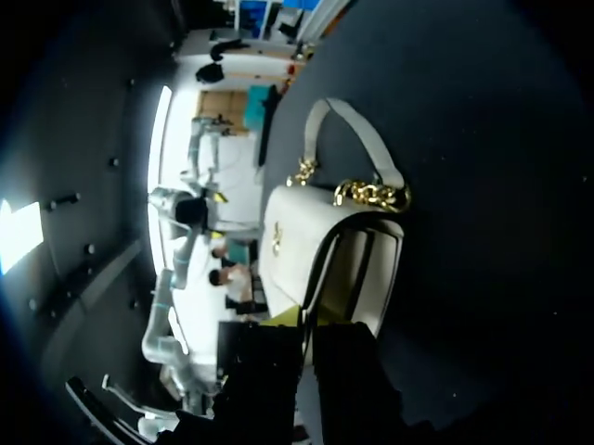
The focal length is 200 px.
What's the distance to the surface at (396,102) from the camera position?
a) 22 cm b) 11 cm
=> b)
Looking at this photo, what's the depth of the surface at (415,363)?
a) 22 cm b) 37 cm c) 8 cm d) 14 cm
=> c)
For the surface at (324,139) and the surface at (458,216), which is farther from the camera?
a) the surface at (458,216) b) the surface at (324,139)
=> b)
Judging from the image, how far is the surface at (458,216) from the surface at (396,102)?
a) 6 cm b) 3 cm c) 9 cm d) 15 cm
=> c)
